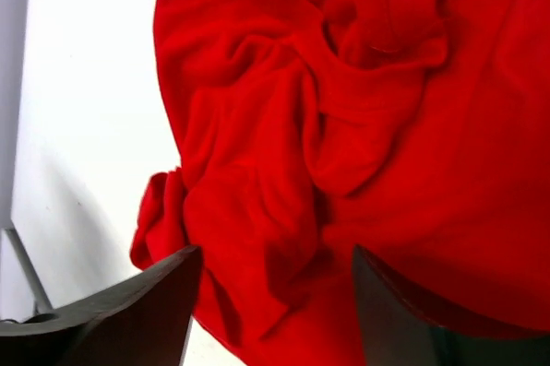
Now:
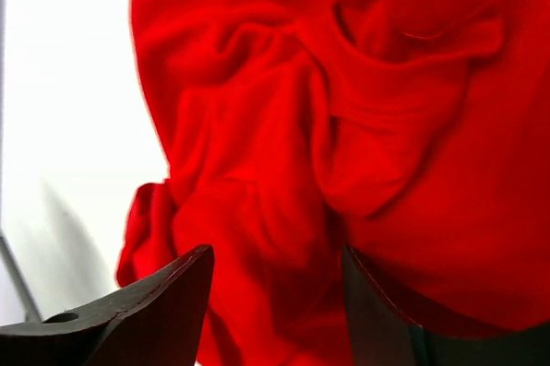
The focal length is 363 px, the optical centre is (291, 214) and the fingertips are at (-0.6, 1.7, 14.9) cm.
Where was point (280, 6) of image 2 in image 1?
[280, 22]
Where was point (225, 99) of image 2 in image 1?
[232, 98]
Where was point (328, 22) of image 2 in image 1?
[318, 36]
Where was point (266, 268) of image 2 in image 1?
[263, 240]
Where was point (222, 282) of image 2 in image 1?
[225, 254]
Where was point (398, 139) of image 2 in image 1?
[371, 131]
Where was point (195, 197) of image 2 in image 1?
[203, 181]
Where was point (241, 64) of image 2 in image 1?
[246, 69]
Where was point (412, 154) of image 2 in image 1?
[383, 143]
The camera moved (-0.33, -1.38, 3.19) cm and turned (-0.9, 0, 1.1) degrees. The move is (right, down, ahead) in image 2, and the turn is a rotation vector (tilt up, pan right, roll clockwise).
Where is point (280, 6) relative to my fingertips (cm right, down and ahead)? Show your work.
Match in image 1: (280, 22)
Lens distortion: small
Corrected for the turn = (280, 22) rotated by (0.9, 0, -1.1) degrees = (276, 15)
Shift in y = 15 − 6 = 9 px, too small to triangulate
Estimated depth ≈ 15.8 cm
Right of the camera = (x − centre x) × depth / focal length = (280 − 291) × 15.8 / 363 = -0.5 cm
Down from the camera = (y − centre y) × depth / focal length = (6 − 214) × 15.8 / 363 = -9.1 cm
From the fingertips = (right, down, depth) − fingertips = (-0.5, -9.1, 15.8) − (-0.6, 1.7, 14.9) = (0.1, -10.8, 0.9) cm
Is that point where the fingertips would close? no
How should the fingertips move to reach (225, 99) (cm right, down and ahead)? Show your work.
Match in image 1: (232, 98)
Lens distortion: small
Corrected for the turn = (232, 98) rotated by (0.9, 0, -1.1) degrees = (229, 93)
Shift in y = 93 − 99 = -6 px, too small to triangulate
Estimated depth ≈ 18.6 cm
Right of the camera = (x − centre x) × depth / focal length = (225 − 291) × 18.6 / 363 = -3.4 cm
Down from the camera = (y − centre y) × depth / focal length = (99 − 214) × 18.6 / 363 = -5.9 cm
From the fingertips = (right, down, depth) − fingertips = (-3.4, -5.9, 18.6) − (-0.6, 1.7, 14.9) = (-2.8, -7.6, 3.7) cm
Is that point where the fingertips would close? no
